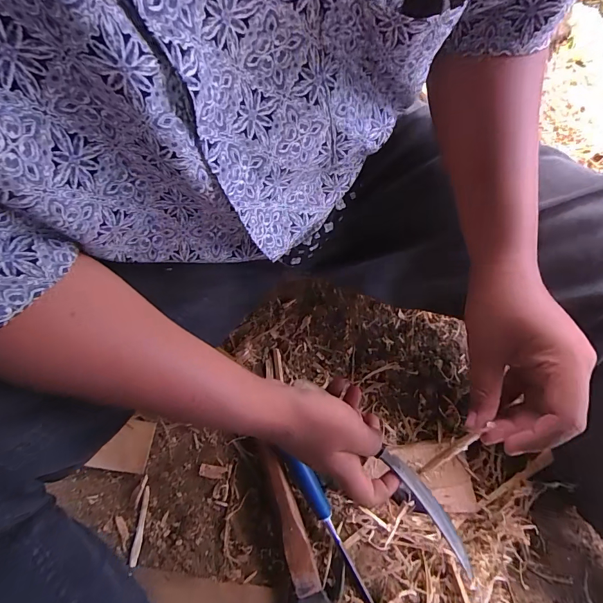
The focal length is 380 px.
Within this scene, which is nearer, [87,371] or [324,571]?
[87,371]

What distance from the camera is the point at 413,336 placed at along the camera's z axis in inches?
21.72

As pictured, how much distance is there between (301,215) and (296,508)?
13.87 inches

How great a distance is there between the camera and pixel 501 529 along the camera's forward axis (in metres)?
0.466

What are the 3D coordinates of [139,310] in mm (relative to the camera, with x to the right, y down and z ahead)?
(-120, 7, 281)

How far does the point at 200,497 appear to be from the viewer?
466 mm

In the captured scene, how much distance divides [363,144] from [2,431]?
1.053ft

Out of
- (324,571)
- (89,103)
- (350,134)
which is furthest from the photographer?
(324,571)

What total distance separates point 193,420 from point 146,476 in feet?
0.741

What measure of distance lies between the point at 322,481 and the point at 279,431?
215mm

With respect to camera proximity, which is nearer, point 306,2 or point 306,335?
point 306,2

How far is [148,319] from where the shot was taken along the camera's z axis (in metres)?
0.283

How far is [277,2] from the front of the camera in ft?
0.637

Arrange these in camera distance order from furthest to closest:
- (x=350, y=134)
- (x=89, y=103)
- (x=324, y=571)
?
(x=324, y=571) > (x=350, y=134) > (x=89, y=103)

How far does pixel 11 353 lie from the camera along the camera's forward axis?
246mm

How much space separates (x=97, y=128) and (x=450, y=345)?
50.8 centimetres

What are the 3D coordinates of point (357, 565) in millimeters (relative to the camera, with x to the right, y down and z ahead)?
(67, 316, 451)

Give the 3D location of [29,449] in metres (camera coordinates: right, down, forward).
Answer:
(-0.183, 0.099, 0.254)

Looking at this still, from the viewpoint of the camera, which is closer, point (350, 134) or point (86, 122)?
point (86, 122)

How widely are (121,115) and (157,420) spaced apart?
0.395 meters

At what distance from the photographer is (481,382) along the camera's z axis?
28.5cm

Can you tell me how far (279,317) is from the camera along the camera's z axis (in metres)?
0.534

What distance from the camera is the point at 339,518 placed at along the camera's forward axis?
18.24 inches
